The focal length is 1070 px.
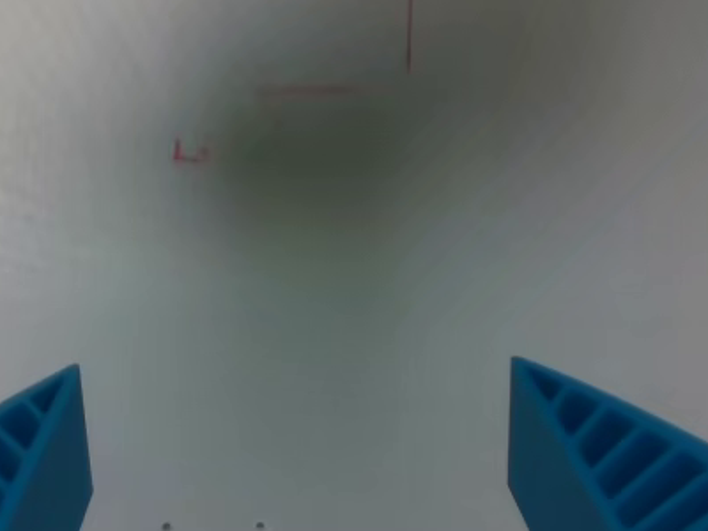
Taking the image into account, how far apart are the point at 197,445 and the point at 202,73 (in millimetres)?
136

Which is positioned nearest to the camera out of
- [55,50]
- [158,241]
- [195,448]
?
[55,50]

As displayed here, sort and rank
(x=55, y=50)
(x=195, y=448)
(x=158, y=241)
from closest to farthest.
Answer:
(x=55, y=50) → (x=158, y=241) → (x=195, y=448)

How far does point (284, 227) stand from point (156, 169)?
4.7cm

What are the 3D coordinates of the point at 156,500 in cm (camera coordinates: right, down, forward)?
(-7.4, 8.9, 39.8)

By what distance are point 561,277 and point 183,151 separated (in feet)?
0.45

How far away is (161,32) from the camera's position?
0.34 meters

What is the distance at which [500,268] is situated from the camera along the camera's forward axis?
38.0 centimetres

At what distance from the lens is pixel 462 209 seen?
0.37m

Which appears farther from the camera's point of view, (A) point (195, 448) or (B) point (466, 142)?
(A) point (195, 448)

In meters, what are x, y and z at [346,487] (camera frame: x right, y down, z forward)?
(-0.003, 0.084, 0.403)

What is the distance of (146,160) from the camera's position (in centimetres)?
35.8

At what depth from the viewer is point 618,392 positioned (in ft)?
1.31

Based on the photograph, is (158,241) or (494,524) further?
(494,524)

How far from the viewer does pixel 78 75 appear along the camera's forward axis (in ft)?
1.14

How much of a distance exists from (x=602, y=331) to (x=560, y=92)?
0.288ft

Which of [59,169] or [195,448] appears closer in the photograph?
[59,169]

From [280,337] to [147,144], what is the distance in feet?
0.27

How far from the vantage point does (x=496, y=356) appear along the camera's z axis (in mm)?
390

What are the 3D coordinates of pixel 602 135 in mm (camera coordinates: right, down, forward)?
(82, -43, 368)

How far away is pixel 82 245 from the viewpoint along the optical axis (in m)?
0.36

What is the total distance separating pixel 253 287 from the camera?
37.5cm

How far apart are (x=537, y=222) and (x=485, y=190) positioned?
0.02 m
